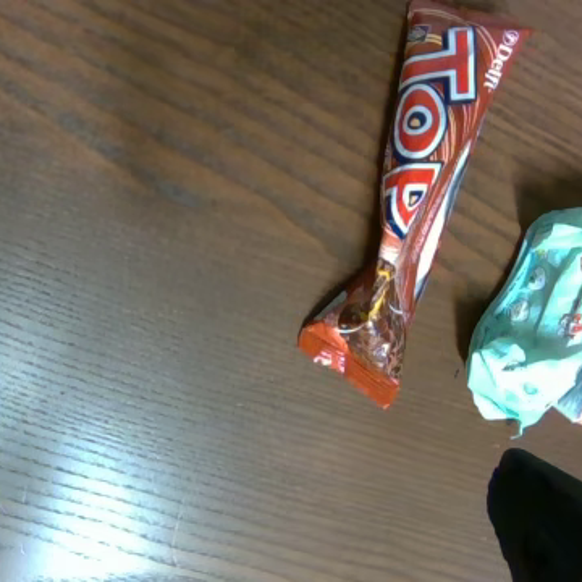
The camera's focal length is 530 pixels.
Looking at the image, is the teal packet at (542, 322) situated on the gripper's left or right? Right
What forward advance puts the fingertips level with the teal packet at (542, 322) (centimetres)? 14.1 centimetres
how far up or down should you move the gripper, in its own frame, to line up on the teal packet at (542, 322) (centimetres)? Down: 4.7 centimetres
